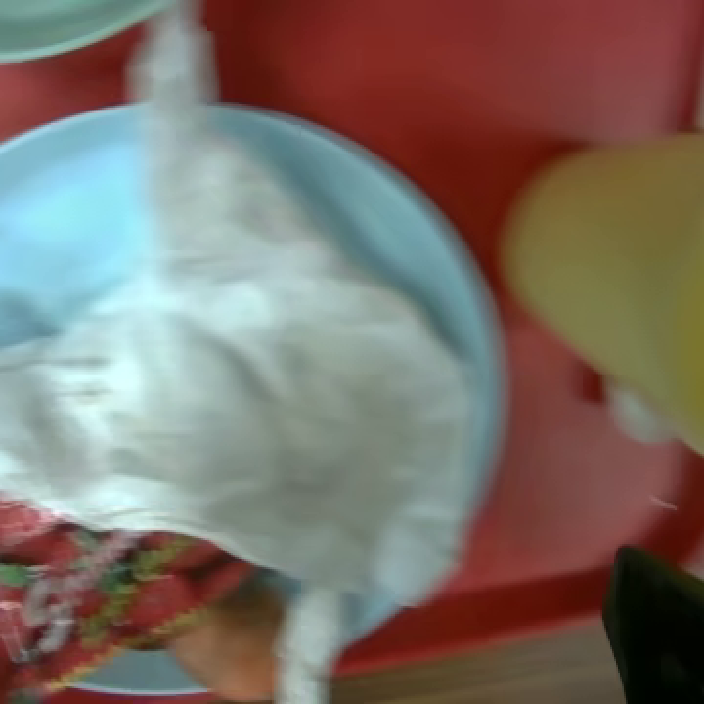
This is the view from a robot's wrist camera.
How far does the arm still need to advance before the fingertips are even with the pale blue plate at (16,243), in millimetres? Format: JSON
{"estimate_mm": 87}
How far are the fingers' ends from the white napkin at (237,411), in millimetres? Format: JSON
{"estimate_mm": 77}
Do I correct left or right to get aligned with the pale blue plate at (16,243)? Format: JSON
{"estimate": "left"}
